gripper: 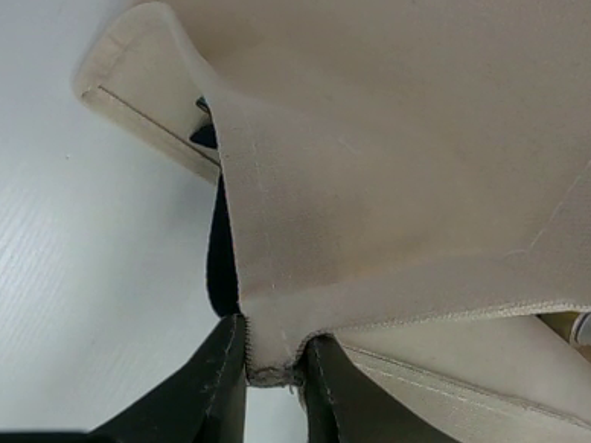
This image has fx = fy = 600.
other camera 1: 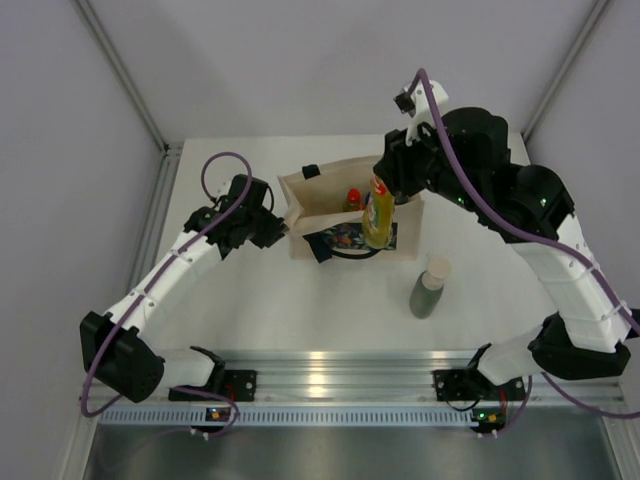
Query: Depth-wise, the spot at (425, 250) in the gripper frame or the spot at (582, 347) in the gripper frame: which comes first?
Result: The spot at (425, 250) in the gripper frame
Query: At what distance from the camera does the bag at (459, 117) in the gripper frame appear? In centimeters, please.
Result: ~16.0 cm
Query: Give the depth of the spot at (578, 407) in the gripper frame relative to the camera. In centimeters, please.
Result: ~20.8 cm
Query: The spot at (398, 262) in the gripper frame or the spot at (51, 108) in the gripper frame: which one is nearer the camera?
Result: The spot at (398, 262) in the gripper frame
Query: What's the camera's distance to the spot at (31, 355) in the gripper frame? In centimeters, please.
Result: ~30.8 cm
